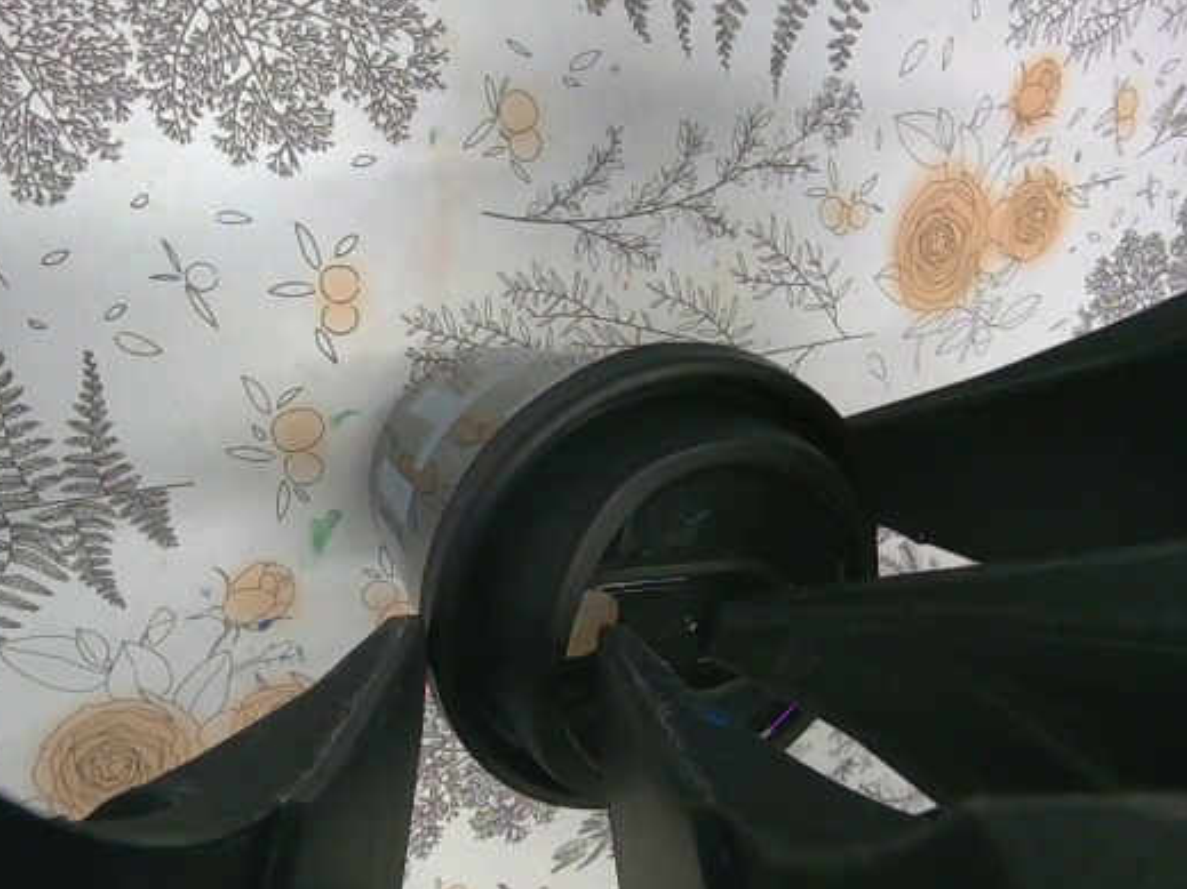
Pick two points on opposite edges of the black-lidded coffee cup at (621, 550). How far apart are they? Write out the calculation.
Physical span ≈ 7.9 cm
Edges: (425, 617), (852, 473)
Span in the image = sqrt((852 - 425)^2 + (617 - 473)^2) = 451 px
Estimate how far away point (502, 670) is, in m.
0.141
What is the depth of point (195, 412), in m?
0.210
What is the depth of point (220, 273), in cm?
20.3
